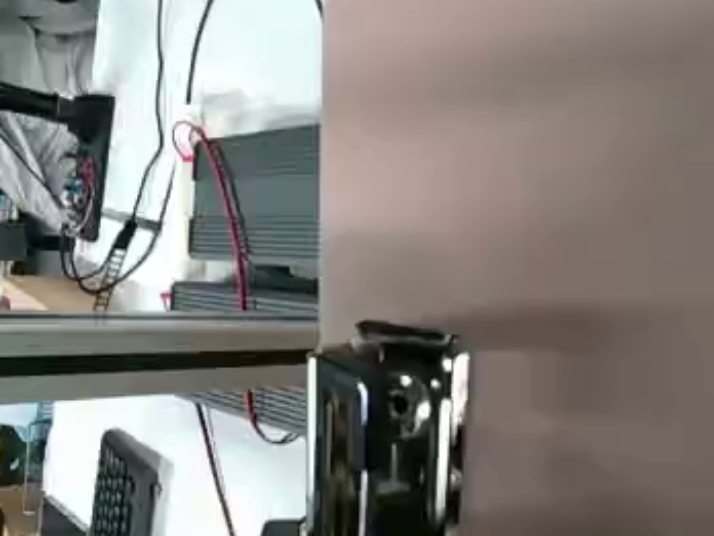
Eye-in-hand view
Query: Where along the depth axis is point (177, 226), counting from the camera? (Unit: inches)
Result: 36.5 inches
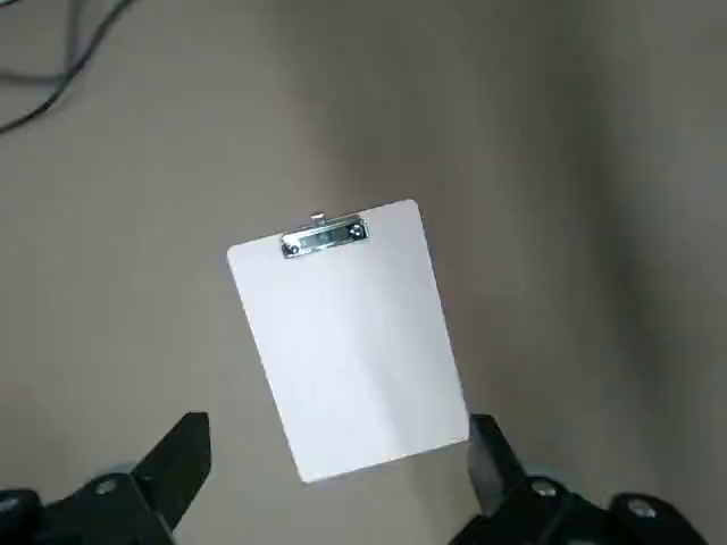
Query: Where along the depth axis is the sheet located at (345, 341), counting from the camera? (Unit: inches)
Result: 20.7 inches
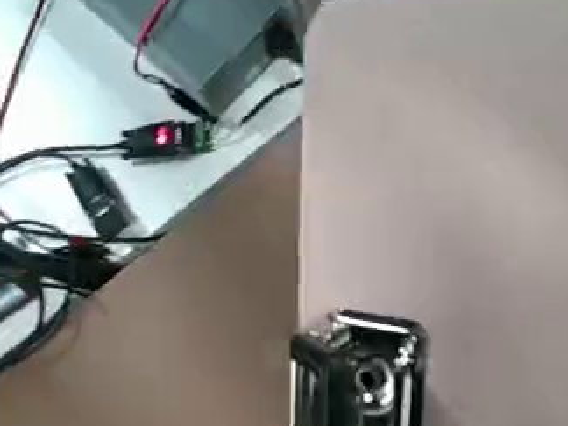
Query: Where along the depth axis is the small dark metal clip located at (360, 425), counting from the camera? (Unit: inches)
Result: 4.5 inches
